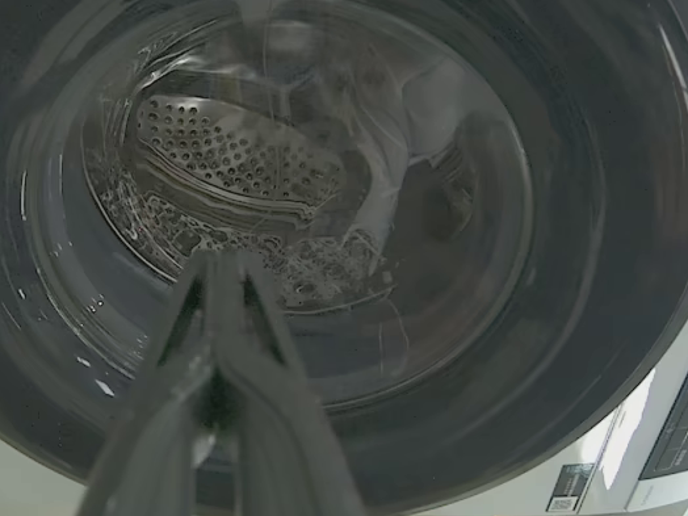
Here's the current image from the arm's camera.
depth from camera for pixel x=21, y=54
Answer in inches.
11.3 in.
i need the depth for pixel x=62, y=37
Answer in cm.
Estimated at 29.0 cm.
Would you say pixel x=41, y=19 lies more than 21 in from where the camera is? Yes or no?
No.
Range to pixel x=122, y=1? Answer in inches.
I'd estimate 11.2 in.
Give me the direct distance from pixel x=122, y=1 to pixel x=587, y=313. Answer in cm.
It's about 28.5 cm.
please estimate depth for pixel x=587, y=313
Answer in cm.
Approximately 36.9 cm.
